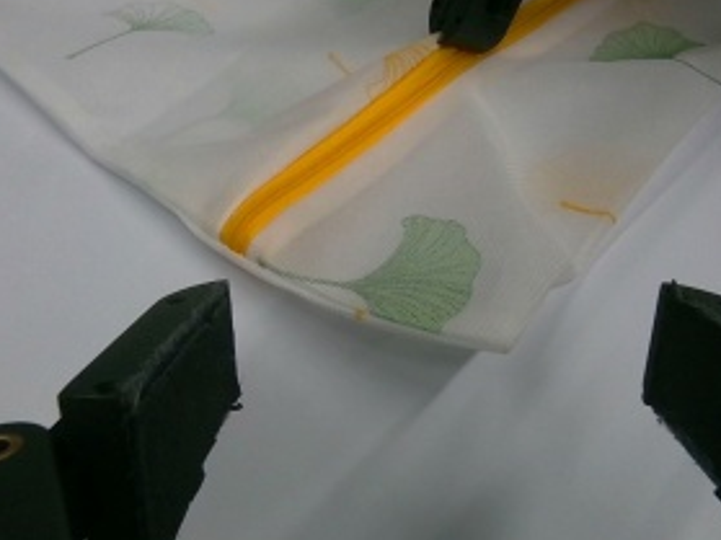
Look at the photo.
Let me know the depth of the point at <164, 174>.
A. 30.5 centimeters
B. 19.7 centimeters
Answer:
B. 19.7 centimeters
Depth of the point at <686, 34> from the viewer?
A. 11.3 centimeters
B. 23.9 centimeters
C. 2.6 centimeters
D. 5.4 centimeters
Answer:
B. 23.9 centimeters
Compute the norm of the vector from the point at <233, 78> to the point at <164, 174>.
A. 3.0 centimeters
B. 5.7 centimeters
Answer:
B. 5.7 centimeters
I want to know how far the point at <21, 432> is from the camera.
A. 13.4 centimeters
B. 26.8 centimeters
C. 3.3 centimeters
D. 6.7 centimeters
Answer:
D. 6.7 centimeters
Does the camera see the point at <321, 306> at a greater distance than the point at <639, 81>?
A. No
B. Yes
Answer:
A. No
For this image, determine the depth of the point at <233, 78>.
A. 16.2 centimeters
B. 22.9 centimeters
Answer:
B. 22.9 centimeters
